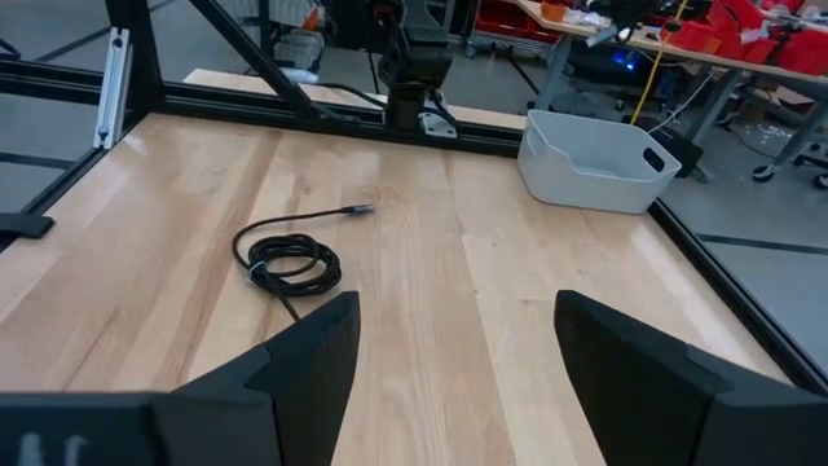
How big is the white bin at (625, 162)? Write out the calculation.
True size ~ 19.8 cm
Edges: (520, 152), (672, 177)
Size in pixels = sqrt((672 - 520)**2 + (177 - 152)**2) = 154 px
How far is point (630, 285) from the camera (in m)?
0.459
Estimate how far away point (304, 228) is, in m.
0.437
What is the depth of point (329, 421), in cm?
8.1
